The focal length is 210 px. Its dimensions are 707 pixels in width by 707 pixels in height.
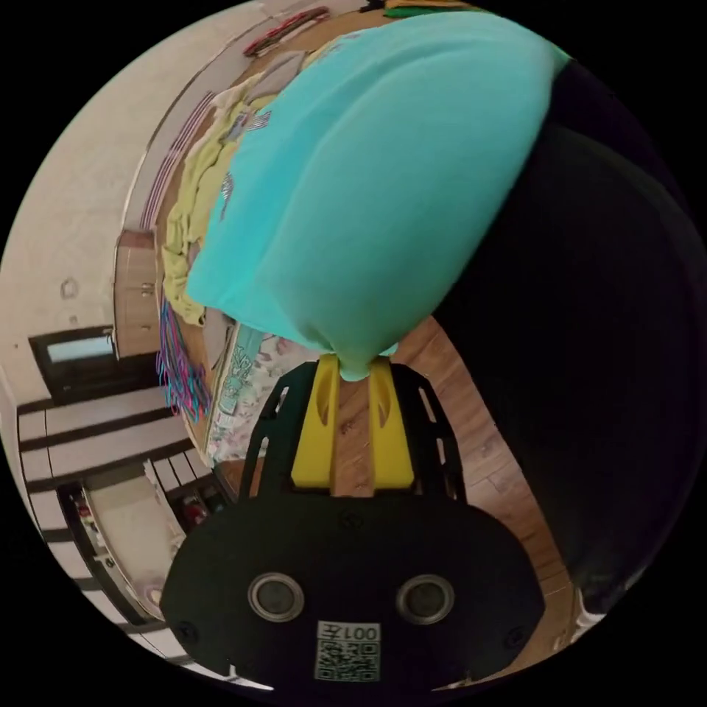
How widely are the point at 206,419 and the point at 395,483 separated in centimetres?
61.0

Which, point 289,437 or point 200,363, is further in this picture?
point 200,363

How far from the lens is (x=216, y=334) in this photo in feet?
1.101

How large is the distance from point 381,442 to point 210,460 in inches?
33.11

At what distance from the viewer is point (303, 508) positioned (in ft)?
0.156

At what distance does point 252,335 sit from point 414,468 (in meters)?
0.325

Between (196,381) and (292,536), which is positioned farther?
(196,381)

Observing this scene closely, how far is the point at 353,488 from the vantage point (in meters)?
1.245

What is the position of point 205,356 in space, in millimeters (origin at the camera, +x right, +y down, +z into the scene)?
(-348, -6, 402)

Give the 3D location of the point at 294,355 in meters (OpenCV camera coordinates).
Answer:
(-0.136, -0.007, 0.435)

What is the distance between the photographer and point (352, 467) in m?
1.208

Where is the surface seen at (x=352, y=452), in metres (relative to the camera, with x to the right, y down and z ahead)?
(-0.028, 0.571, 1.186)

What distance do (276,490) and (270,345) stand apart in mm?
340

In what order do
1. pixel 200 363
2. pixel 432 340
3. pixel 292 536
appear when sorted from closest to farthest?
pixel 292 536, pixel 200 363, pixel 432 340

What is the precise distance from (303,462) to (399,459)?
0.034 m

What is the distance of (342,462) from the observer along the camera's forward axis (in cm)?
124.2

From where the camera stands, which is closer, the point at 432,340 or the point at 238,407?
the point at 238,407

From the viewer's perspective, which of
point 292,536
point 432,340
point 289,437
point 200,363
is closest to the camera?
point 292,536

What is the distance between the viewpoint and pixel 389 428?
77 mm

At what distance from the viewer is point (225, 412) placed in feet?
1.396

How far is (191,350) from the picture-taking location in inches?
18.22

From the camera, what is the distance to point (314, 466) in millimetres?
65

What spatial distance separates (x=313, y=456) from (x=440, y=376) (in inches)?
34.52
